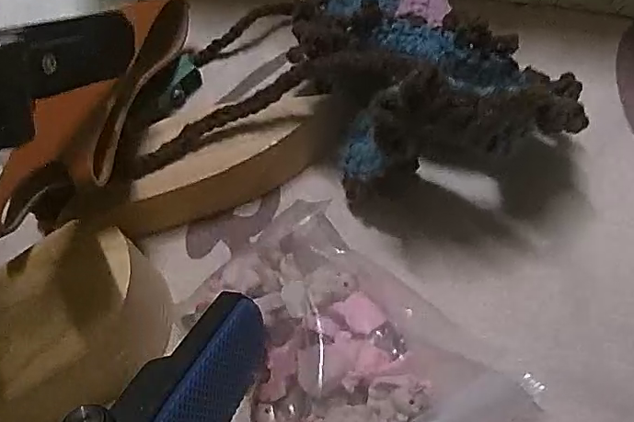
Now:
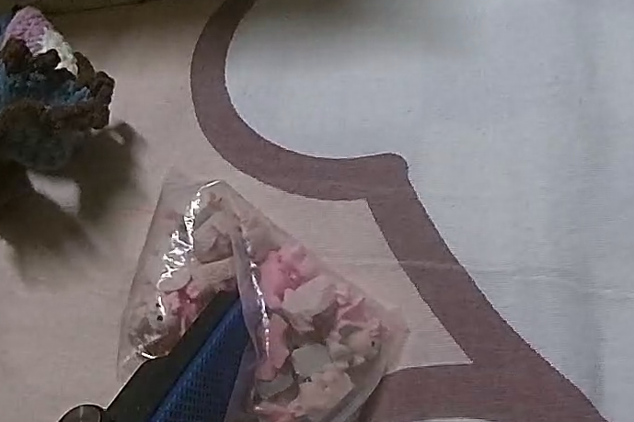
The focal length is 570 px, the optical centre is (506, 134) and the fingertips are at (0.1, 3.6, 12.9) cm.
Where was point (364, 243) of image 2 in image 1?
out of view
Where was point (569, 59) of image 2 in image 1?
out of view
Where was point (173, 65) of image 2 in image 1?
[594, 78]
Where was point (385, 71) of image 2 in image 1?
out of view
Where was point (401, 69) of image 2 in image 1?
out of view
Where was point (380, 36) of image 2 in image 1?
out of view
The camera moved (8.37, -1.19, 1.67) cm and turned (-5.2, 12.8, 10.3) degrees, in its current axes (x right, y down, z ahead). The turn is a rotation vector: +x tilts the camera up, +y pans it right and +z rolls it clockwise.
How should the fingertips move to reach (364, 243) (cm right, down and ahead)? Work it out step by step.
Same point in image 1: out of view, so can't triangulate
Depth by eye ≈ 12.1 cm
Right of the camera = (x - centre x) · depth / focal length = (364 - 506) · 12.1 / 570 = -3.0 cm
Down from the camera = (y - centre y) · depth / focal length = (243 - 134) · 12.1 / 570 = 2.3 cm
Offset = (right, down, depth) - fingertips = (-3.0, 2.3, 12.1) - (0.1, 3.6, 12.9) = (-3.1, -1.3, -0.8) cm
Between the fingers? maybe
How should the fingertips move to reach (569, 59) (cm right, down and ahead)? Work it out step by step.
Same point in image 1: out of view, so can't triangulate
Depth by eye ≈ 15.1 cm
Right of the camera = (x - centre x) · depth / focal length = (569 - 506) · 15.1 / 570 = 1.7 cm
Down from the camera = (y - centre y) · depth / focal length = (59 - 134) · 15.1 / 570 = -2.0 cm
Offset = (right, down, depth) - fingertips = (1.7, -2.0, 15.1) - (0.1, 3.6, 12.9) = (1.6, -5.6, 2.2) cm
Between the fingers? no
